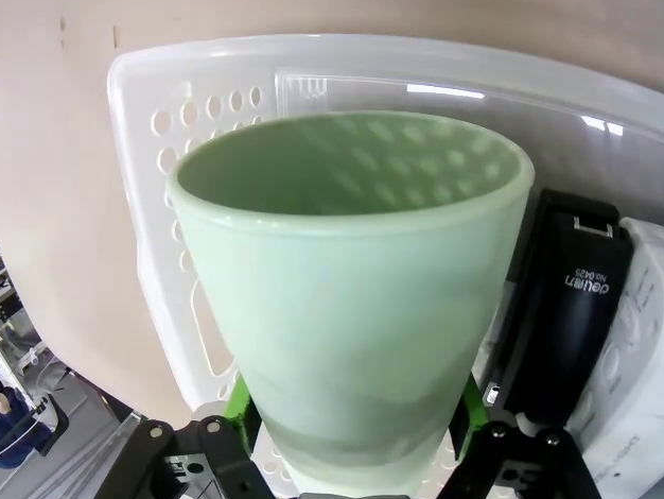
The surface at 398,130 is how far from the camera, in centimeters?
12.0 centimeters

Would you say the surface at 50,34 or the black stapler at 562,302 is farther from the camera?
The surface at 50,34

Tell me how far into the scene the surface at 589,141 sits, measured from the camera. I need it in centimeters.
11.1 centimeters

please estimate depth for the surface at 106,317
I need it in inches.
12.5 inches

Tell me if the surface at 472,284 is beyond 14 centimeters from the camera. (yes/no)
No

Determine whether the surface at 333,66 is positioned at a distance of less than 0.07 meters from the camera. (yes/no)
No

